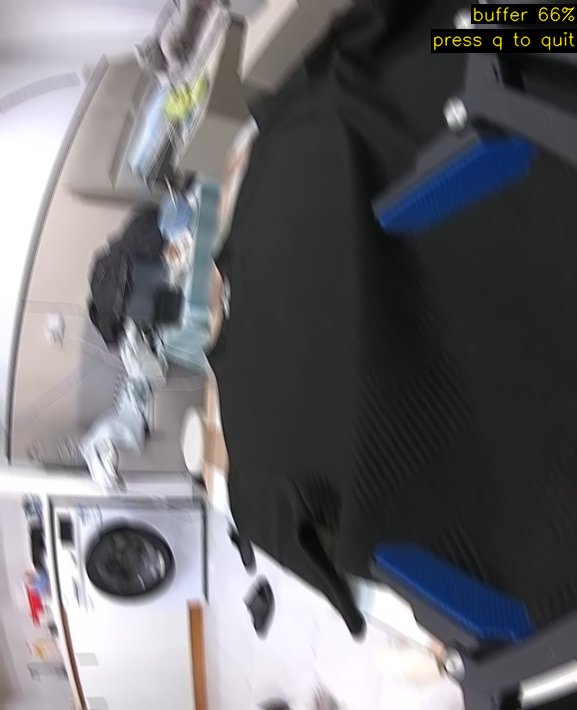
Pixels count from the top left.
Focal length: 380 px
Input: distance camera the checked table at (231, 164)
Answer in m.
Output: 0.88 m
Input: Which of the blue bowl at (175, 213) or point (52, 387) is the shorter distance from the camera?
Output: the blue bowl at (175, 213)
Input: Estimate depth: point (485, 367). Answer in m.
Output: 0.24 m
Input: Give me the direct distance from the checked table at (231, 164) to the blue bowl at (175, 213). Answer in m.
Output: 0.74 m
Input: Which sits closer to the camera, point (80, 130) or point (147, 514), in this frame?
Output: point (147, 514)
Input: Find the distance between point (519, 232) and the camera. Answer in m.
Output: 0.22 m
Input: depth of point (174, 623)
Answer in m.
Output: 2.00 m
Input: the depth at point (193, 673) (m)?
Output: 1.97 m
